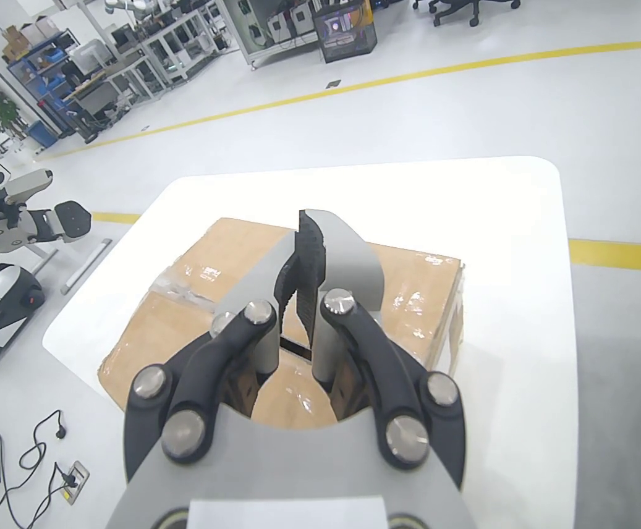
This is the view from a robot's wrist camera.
Query: I want to know how far the surface at x=301, y=47 is from the camera. Measure in cm. Leave out the unit.
Result: 321
Query: Please report the distance between the lens and the surface at x=218, y=2. Measure in cm. Leave out the unit.
Result: 287
Query: For this image, determine the depth of the surface at x=312, y=31. Measure in cm. Leave out the unit.
Result: 286
Query: which one is more distant the surface at x=13, y=421 or the surface at x=309, y=105
Result: surface at x=309, y=105
